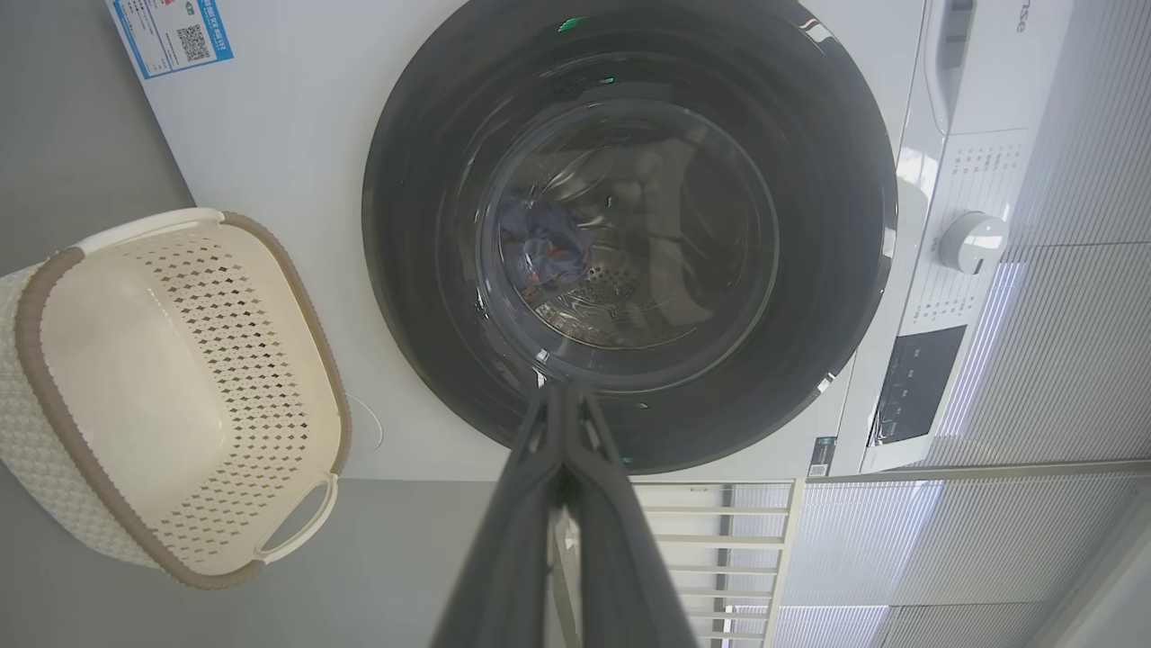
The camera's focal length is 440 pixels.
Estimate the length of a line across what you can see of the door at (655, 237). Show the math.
Real size ~ 44.0 cm
Edge pixels: (364, 237), (882, 237)
Apparent size = 882 - 364 = 518 px
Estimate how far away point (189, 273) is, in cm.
40.6
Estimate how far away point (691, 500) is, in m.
1.436
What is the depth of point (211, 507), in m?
0.407
